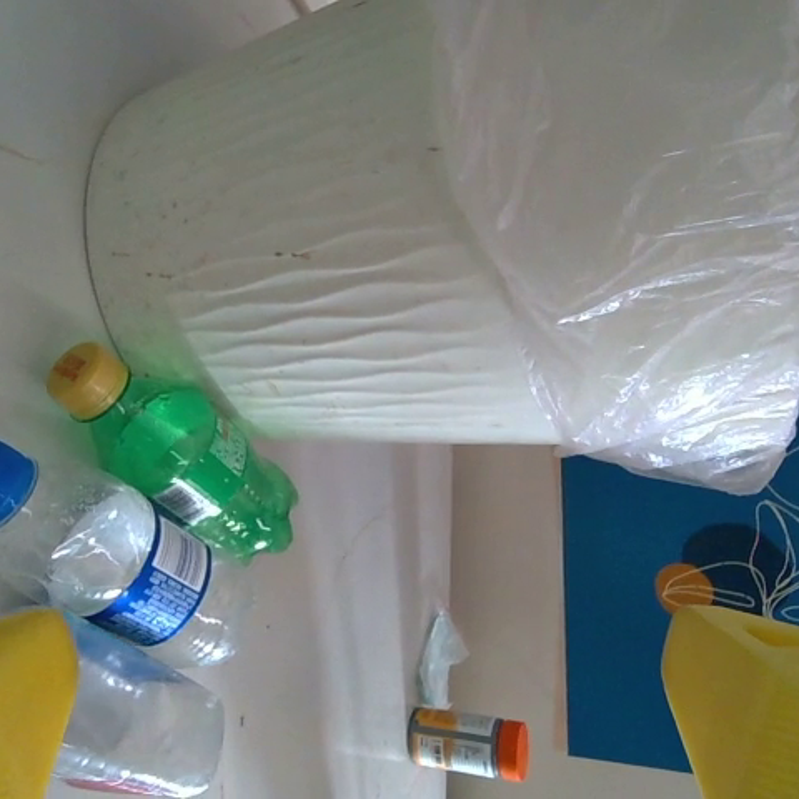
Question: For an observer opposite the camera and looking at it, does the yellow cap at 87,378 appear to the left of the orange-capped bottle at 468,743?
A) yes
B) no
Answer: B

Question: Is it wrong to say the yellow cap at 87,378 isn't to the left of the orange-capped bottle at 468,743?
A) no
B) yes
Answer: B

